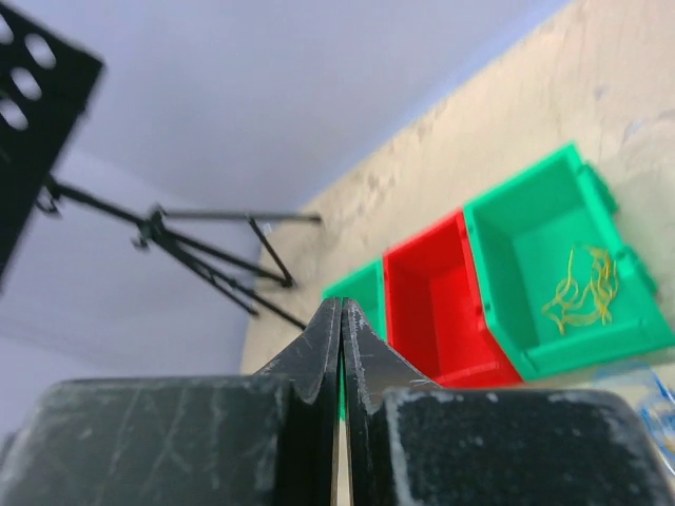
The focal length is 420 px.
3D distance between the spot at pixel (460, 164) and the spot at pixel (481, 233)	205 millimetres
front-most of the red bin at pixel (438, 300), the music stand at pixel (170, 233)	The red bin
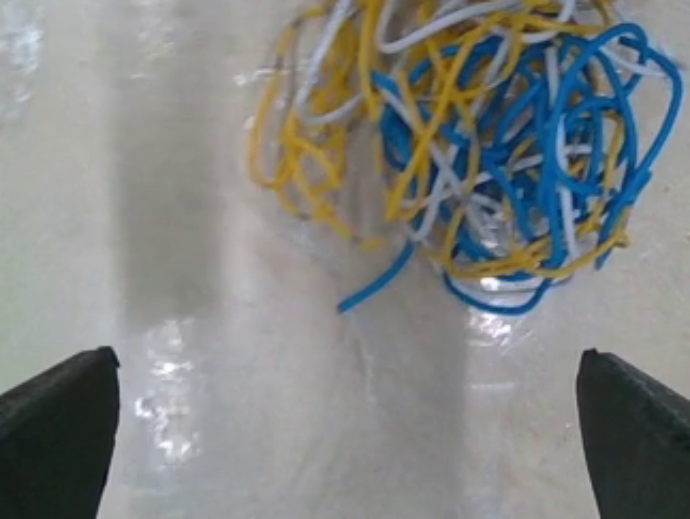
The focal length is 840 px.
3D distance between the spot at pixel (620, 347) and the spot at pixel (396, 400)	59 millimetres
